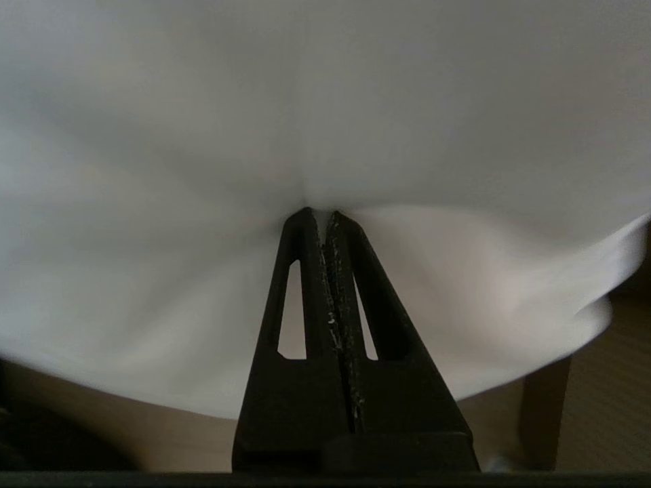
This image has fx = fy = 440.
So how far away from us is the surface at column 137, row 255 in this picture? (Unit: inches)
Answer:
6 in or so.
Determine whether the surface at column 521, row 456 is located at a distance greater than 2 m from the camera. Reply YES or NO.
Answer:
NO
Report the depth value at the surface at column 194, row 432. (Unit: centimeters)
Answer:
Estimated at 61 cm.
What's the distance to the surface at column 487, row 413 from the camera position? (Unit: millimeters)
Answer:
I'd estimate 632 mm.
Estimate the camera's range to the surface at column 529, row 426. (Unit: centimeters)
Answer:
60 cm from the camera.
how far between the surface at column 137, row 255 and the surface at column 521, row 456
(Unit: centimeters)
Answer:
It comes to 64 cm.
